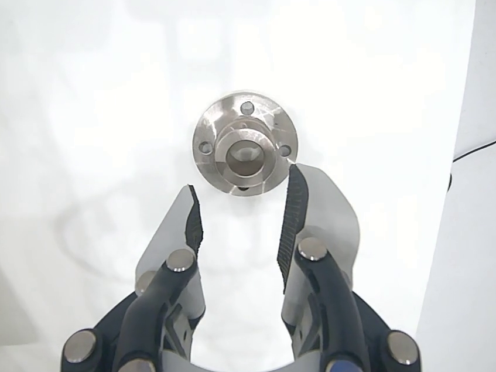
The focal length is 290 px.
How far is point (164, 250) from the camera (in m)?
0.087
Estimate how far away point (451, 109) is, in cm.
14.8
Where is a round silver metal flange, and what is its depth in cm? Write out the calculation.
Position in the image: (245, 145)
Opposite edges: (192, 143), (297, 143)
Size in pixels = 297 - 192 = 105 px
Real size ≈ 5.3 cm
Distance = focal length * real size / size in pixels = 290 * 5.3 / 105 = 14.6 cm
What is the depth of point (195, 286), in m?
0.079
